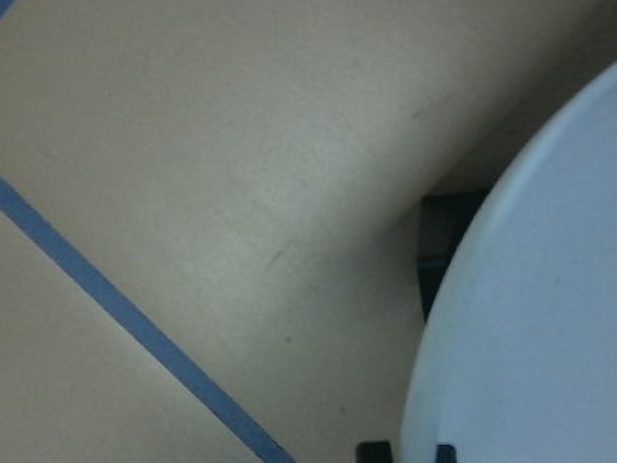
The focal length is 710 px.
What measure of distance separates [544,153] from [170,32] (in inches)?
5.05

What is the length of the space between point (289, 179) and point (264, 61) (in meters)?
0.040

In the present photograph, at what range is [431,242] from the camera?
0.180 meters

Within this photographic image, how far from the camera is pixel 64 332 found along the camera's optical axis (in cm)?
27.1

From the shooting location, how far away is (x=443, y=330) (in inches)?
6.68

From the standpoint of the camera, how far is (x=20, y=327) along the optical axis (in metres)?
0.273

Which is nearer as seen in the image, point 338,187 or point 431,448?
point 431,448

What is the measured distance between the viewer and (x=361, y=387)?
257 mm

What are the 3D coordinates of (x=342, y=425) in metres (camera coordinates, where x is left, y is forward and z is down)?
(-0.013, 0.262, 0.072)

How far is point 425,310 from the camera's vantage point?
0.637ft

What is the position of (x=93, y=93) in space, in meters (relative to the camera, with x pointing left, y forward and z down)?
(0.073, 0.246, -0.047)

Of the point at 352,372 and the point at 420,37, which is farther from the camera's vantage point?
the point at 352,372

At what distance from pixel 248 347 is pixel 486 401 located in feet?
0.305

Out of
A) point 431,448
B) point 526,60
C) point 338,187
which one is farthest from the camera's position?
point 338,187

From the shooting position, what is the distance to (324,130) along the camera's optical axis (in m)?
0.236

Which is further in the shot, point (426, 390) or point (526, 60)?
point (526, 60)

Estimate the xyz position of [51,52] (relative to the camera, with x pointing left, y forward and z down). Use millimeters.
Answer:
(87, 245, -60)

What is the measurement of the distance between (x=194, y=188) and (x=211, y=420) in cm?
8.9

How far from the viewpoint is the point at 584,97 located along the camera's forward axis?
0.577 ft

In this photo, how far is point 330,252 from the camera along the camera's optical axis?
0.246m

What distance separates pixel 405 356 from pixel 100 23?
0.154 m

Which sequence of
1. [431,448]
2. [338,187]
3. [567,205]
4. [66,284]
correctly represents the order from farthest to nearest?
1. [66,284]
2. [338,187]
3. [567,205]
4. [431,448]

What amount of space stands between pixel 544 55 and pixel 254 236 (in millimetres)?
113
